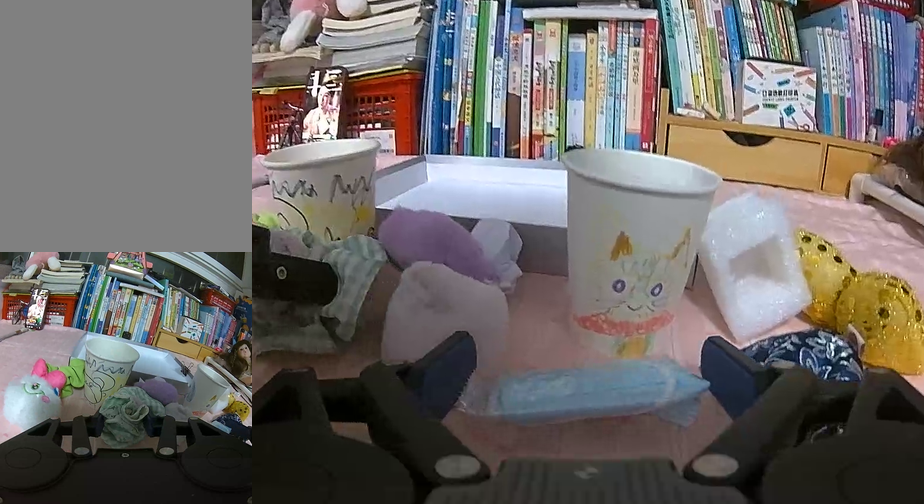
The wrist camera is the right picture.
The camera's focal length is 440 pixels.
- the cat-drawn paper cup at (x=632, y=259) - width (m): 0.058
- sensor-to-cat-drawn paper cup at (x=632, y=259) distance (m): 0.184
- length of the cat-drawn paper cup at (x=632, y=259) (m): 0.107
- foreground pick, the white shallow box at (x=475, y=194) vs the checked cloth at (x=350, y=283): checked cloth
- which farther the dark blue patterned cloth at (x=812, y=354) vs the blue face mask at (x=588, y=392): dark blue patterned cloth
